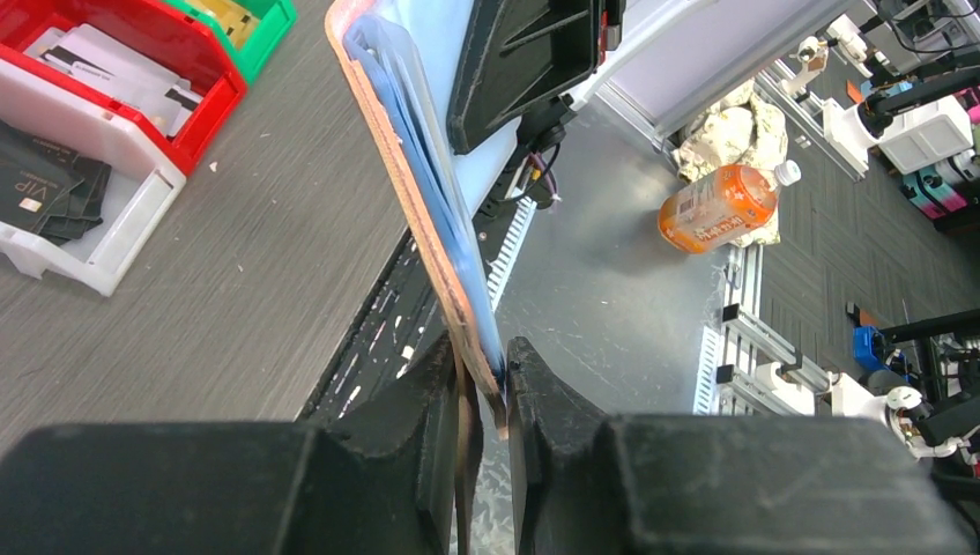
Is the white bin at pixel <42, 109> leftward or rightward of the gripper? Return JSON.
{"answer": "left"}
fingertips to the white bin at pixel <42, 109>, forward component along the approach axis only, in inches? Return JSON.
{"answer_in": 10.2}
